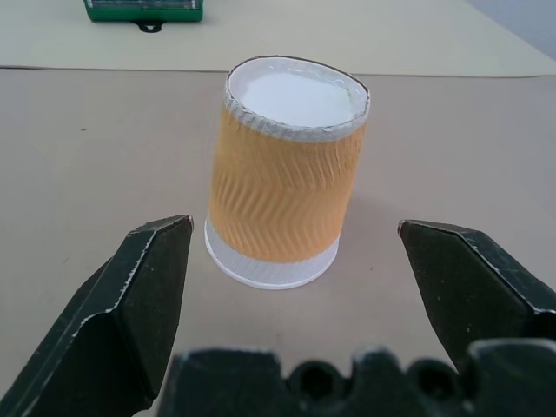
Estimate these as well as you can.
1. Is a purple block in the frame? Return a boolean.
false
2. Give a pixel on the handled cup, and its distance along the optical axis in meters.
no handled cup visible
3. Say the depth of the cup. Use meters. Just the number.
0.142
